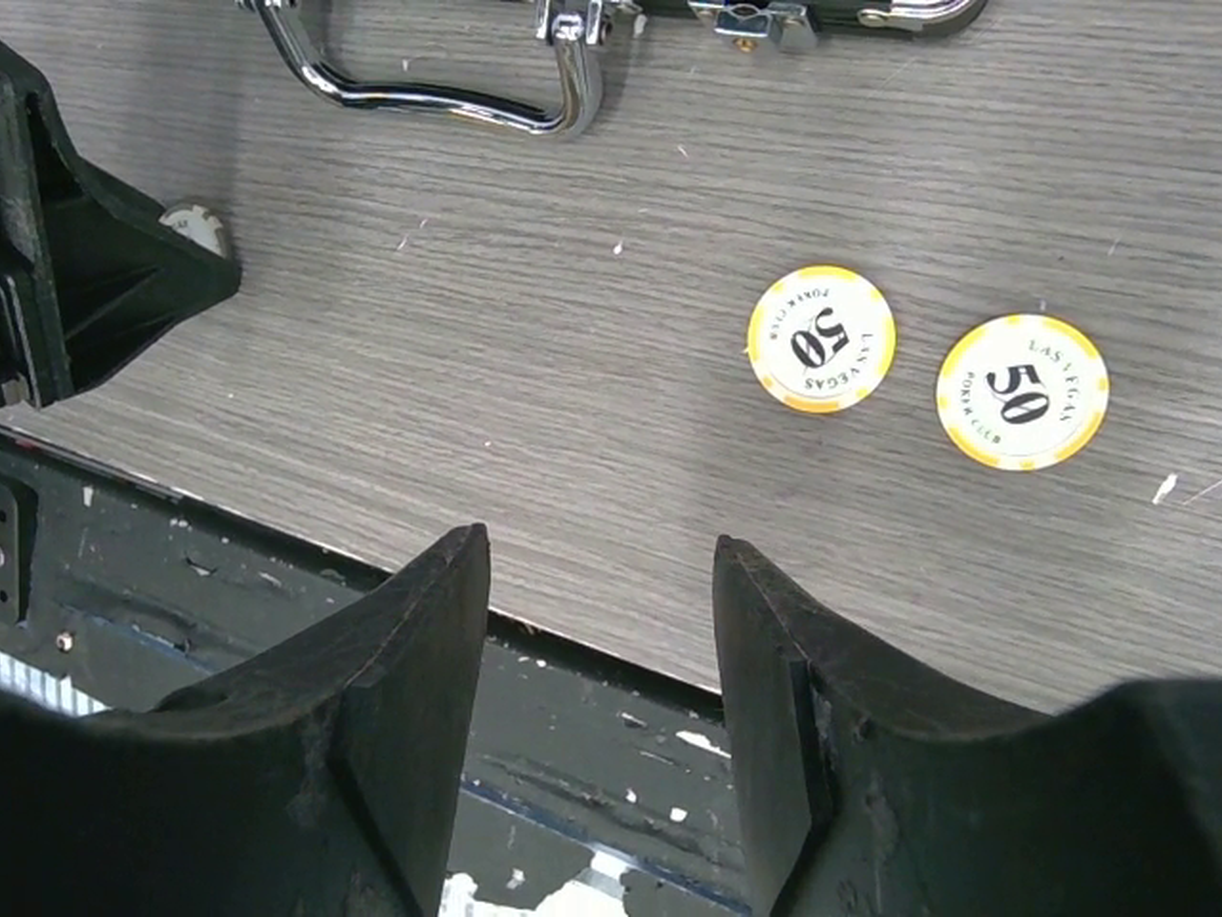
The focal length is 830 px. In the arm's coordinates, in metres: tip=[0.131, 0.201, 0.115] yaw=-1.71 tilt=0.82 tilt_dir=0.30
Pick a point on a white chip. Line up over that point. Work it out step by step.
White chip: at (1026, 371)
Where the gripper would land: (749, 468)
Error right in the image ≈ 0.070 m
Error up in the image ≈ 0.031 m
Image right, in the arm's axes = (cos(yaw), sin(yaw)) = (cos(-1.71), sin(-1.71)) = (-0.139, -0.990)
Image up, in the arm's axes = (-sin(yaw), cos(yaw)) = (0.990, -0.139)
Move = error right × image right + error up × image up = 0.070 × (-0.139, -0.990) + 0.031 × (0.990, -0.139) = (0.021, -0.074) m
Goal = tip + move = (0.131, 0.201) + (0.021, -0.074) = (0.152, 0.127) m
Distance to move = √(0.021² + (-0.074)²) = 0.077 m
Lined up already (within 0.02 m)? 0.077 ≥ 0.02, so no
